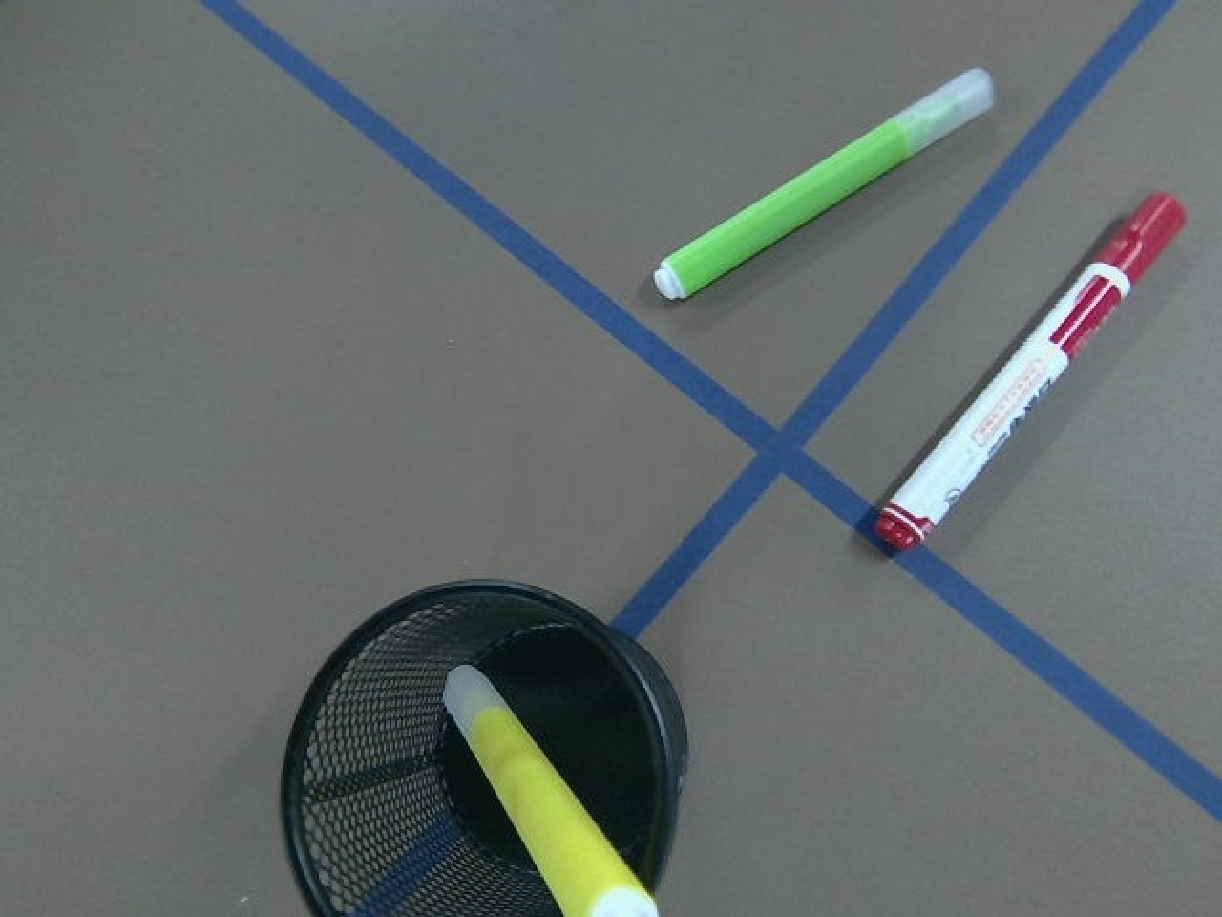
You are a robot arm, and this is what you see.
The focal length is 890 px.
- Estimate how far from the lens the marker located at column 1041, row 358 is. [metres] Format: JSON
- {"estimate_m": 0.281}
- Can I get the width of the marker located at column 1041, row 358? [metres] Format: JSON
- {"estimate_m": 0.015}
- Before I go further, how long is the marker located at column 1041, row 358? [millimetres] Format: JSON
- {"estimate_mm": 146}
